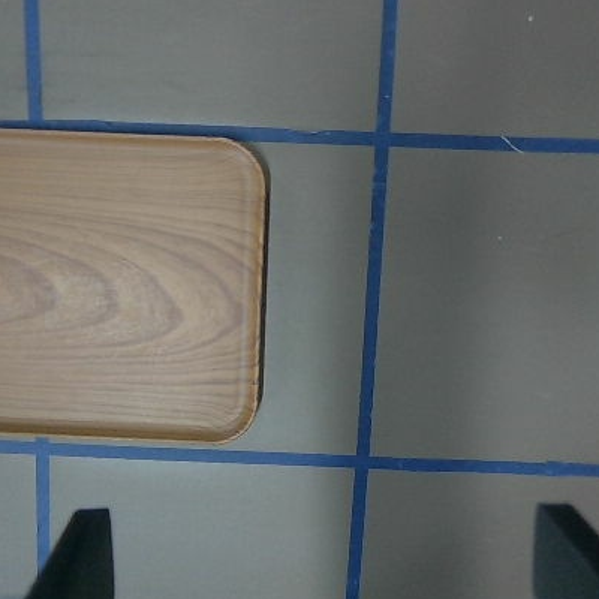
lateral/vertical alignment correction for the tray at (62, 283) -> left: 16.0 centimetres; up: 1.5 centimetres
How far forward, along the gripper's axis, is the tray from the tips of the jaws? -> approximately 34.7 centimetres
